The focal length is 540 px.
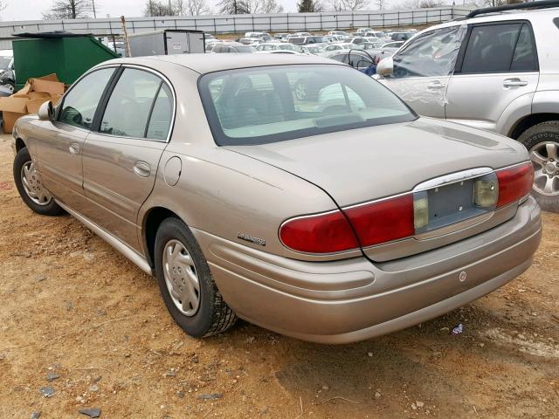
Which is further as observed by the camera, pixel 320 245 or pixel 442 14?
pixel 442 14

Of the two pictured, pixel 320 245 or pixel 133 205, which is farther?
pixel 133 205

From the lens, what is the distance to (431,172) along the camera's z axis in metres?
2.31

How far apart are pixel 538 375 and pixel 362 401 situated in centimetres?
89

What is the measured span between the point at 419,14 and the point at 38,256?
6141 cm

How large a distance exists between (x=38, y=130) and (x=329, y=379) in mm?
3315

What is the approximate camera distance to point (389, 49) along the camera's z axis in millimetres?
22688

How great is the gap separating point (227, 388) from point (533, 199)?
189cm

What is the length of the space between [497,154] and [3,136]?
1113 centimetres

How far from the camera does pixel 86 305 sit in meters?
3.47

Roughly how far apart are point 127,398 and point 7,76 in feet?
59.6

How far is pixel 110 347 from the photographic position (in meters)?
2.98

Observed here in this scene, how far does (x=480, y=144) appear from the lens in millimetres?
2695

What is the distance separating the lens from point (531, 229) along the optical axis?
2.73m

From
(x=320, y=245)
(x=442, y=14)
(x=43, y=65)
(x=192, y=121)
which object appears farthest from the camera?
(x=442, y=14)

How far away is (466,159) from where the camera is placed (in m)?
2.45

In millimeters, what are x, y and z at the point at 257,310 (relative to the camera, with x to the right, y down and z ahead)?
(-98, 445, 2379)

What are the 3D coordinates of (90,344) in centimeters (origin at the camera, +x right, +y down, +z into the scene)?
(-106, 75, 302)

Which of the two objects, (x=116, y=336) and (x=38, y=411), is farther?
(x=116, y=336)

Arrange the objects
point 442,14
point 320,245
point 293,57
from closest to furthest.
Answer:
point 320,245
point 293,57
point 442,14

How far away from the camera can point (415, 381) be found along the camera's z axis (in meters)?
2.60

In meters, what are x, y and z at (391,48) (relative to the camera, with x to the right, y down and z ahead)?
(5.02, -7.20, 24.11)

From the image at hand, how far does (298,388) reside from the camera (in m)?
2.59
